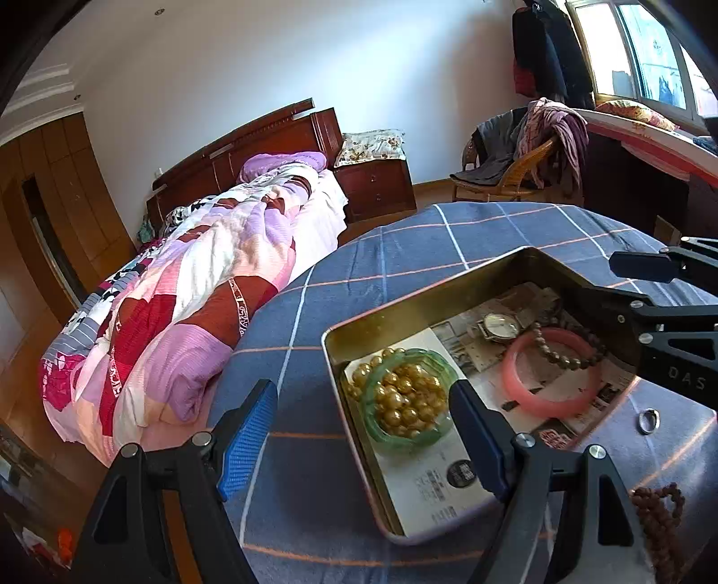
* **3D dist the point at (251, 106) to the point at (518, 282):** 251.7 centimeters.
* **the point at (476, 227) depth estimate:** 33.6 centimeters.
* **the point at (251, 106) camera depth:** 173.2 centimeters.
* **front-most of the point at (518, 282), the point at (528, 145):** The point at (518, 282).
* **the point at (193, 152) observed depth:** 193.2 centimeters.
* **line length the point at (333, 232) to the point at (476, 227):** 117.6 centimeters.
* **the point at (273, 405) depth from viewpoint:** 10.8 centimeters.
